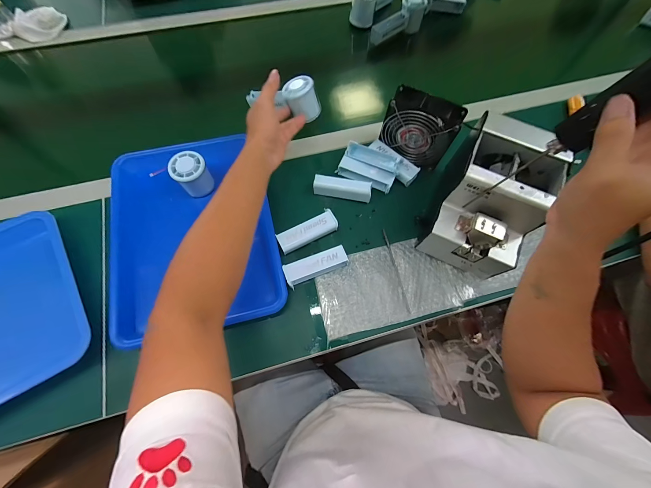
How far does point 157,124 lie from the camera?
44.37 inches

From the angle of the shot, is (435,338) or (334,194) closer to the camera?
(334,194)

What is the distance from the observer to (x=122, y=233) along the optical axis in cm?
44.7

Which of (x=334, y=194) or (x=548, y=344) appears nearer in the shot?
(x=548, y=344)

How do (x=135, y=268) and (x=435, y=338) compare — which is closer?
(x=135, y=268)

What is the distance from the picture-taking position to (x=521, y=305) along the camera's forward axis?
0.997 ft

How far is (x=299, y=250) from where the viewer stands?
462 millimetres

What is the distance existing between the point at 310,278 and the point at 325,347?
0.107 metres

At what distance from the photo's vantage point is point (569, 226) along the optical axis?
233mm

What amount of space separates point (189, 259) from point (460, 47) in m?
1.200

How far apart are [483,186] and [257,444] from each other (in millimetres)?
552

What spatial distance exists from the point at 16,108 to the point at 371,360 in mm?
1198

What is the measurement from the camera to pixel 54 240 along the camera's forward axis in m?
0.424

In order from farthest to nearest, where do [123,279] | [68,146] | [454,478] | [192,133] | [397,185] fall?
[192,133] → [68,146] → [397,185] → [123,279] → [454,478]

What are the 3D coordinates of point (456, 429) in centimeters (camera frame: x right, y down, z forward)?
(15.4, 21.7, 32.1)

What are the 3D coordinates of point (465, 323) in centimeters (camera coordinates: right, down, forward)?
(55.1, 31.5, 107.8)

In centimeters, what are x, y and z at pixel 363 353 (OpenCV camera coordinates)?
(7.7, 22.3, 55.7)

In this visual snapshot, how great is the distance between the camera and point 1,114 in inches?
30.27

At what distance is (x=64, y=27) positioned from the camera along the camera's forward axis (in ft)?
2.117

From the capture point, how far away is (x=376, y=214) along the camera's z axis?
0.490 metres

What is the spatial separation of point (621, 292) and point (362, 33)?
3.145 ft

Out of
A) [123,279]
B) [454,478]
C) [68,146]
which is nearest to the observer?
[454,478]

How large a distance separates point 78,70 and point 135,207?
81.1 cm
